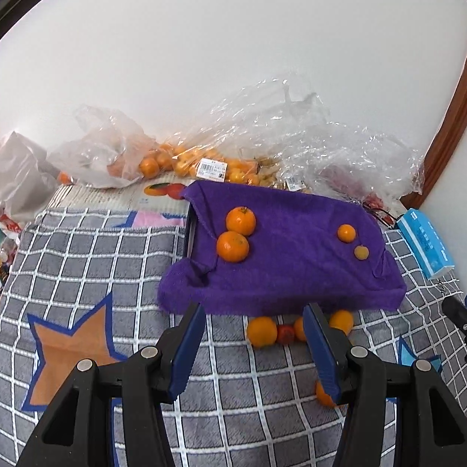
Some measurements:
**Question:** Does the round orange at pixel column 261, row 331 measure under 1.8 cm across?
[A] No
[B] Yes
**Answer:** A

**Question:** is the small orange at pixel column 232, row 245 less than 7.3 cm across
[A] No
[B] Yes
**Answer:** B

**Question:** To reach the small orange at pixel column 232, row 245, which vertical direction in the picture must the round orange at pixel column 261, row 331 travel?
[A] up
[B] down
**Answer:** A

